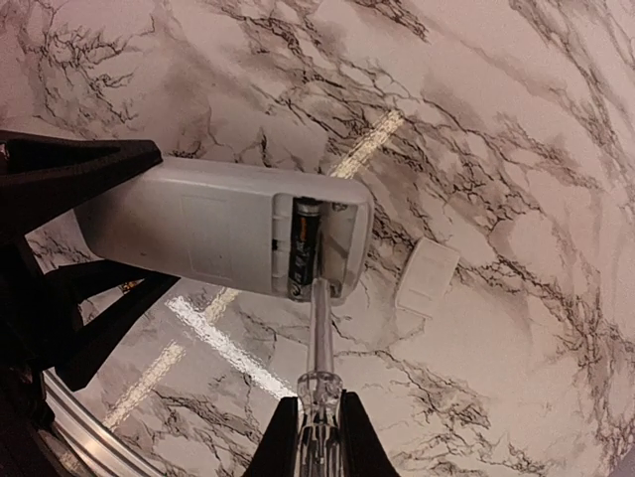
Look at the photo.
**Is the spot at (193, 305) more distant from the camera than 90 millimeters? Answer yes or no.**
yes

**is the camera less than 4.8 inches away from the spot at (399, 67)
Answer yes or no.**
no

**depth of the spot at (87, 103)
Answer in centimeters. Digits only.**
19.6

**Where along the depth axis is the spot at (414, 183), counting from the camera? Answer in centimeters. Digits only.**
21.2

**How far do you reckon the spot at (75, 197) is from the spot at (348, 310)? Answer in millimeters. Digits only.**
170

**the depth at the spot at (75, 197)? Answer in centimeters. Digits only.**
9.3

